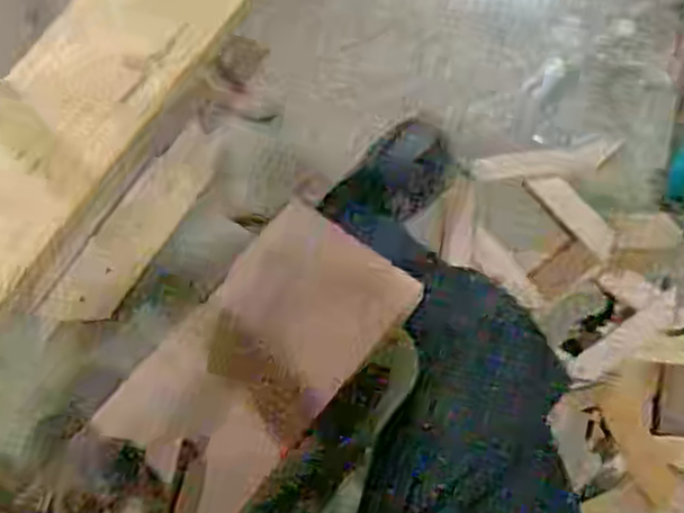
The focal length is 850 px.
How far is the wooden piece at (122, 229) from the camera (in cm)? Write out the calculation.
Endpoints: (198, 124), (54, 321)
Real size: about 17.2 cm
Apparent size = sqrt((198 - 54)^2 + (321 - 124)^2) = 244 px
Distance from the camera = focal length * real size / apparent size = 850 * 17.2 / 244 = 59.9 cm
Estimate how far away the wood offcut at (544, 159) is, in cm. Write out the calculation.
Endpoints: (468, 171), (619, 148)
Real size: about 19.2 cm
Apparent size = sqrt((619 - 468)^2 + (171 - 148)^2) = 153 px
Distance from the camera = focal length * real size / apparent size = 850 * 19.2 / 153 = 106.7 cm
